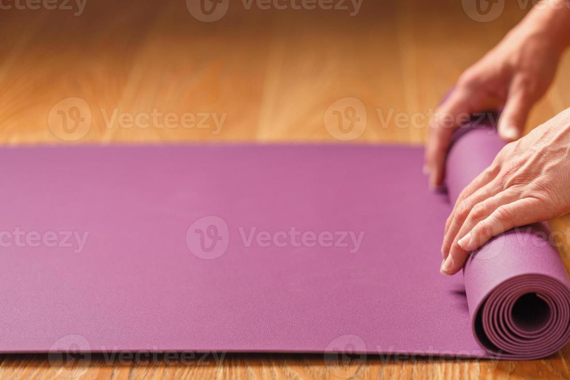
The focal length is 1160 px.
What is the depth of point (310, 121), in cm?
211.8
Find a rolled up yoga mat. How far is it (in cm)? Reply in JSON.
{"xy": [512, 269], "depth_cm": 144.1}
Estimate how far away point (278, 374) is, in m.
1.489
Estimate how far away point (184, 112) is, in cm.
213.6
